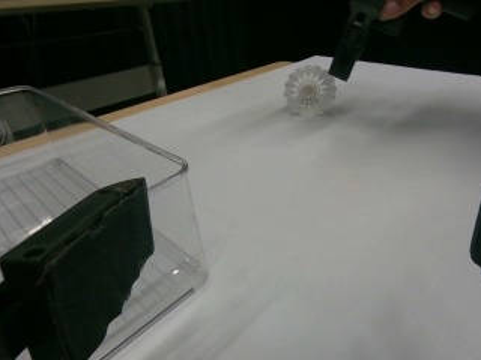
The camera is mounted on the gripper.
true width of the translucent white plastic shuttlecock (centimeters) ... 6
